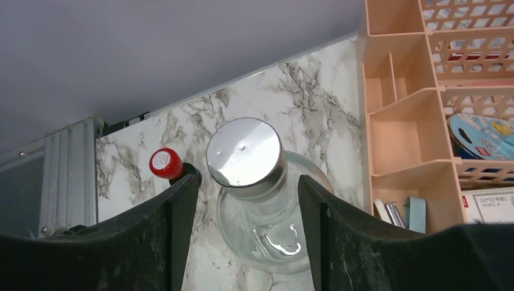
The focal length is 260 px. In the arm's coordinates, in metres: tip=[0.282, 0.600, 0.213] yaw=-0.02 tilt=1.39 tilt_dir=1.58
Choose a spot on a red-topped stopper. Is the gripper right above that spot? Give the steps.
Red-topped stopper: at (166, 169)
Where the gripper would land: (249, 180)
Gap right in the image ≈ -0.120 m
Gap up in the image ≈ 0.070 m
Image right, in the arm's axes = (cos(yaw), sin(yaw)) = (cos(-0.02), sin(-0.02)) = (1.000, -0.020)
Image up, in the arm's axes = (-sin(yaw), cos(yaw)) = (0.020, 1.000)
Move = gap right × image right + gap up × image up = -0.120 × (1.000, -0.020) + 0.070 × (0.020, 1.000) = (-0.119, 0.072) m
New position = tip + move = (0.282, 0.600) + (-0.119, 0.072) = (0.163, 0.672) m
Distance to move = √((-0.119)² + 0.072²) = 0.139 m
Lined up (within 0.02 m)? 0.139 ≥ 0.02, so no
